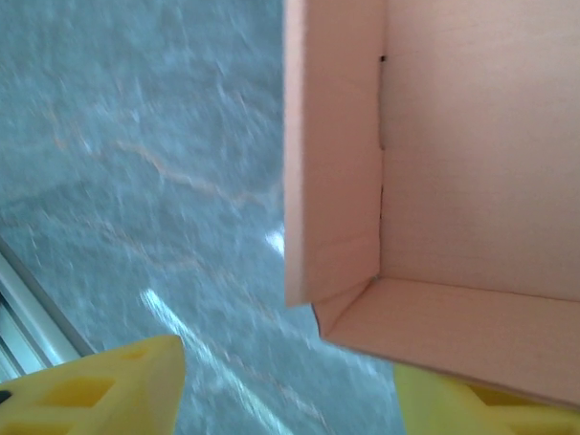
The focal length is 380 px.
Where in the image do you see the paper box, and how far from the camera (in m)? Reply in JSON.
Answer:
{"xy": [457, 177], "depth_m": 0.100}

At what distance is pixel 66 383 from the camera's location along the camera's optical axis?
70 millimetres

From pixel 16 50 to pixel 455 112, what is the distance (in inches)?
9.65

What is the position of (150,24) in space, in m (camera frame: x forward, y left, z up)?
(0.156, 0.059, 0.082)

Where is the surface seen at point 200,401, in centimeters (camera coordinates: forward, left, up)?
(15.8, 3.8, -7.8)

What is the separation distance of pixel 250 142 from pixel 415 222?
6.4 centimetres

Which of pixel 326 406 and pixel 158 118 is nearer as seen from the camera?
pixel 326 406

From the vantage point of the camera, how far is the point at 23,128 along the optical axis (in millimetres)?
218

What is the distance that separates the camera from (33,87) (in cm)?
20.8

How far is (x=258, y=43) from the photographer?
129 mm

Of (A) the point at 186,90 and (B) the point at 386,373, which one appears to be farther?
(A) the point at 186,90

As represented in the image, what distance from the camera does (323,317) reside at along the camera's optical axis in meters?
0.08

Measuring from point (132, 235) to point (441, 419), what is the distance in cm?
14.8

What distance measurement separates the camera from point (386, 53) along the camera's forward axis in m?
0.11

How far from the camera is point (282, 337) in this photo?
134 mm

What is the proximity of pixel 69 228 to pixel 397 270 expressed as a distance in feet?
0.58

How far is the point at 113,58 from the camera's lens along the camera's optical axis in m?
0.17

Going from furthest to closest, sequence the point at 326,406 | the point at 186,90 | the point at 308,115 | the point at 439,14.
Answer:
the point at 186,90 → the point at 326,406 → the point at 439,14 → the point at 308,115
